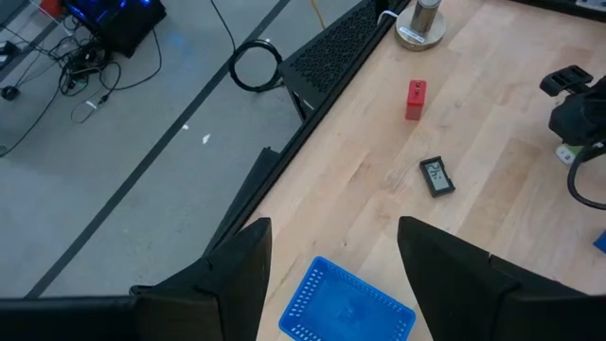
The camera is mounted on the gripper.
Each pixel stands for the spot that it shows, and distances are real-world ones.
- How far do you reckon point (343, 237) is from point (154, 273)?
- 4.3 ft.
- Of point (154, 273) and point (162, 18), is the latter farther from the camera?
- Yes.
- How far does point (365, 100) lie from the point of view of this shot?
- 1.9 ft.
- From where this photo was taken, how far away is point (343, 237)?
- 1.6 ft.
- Is point (77, 65) nearer to the point the photo was taken from than point (110, 223)?
- No.
- Is distance camera to point (213, 61) smaller than 3 ft?
- No.
- need distance point (162, 18) to point (77, 65)
- 2.2 ft.
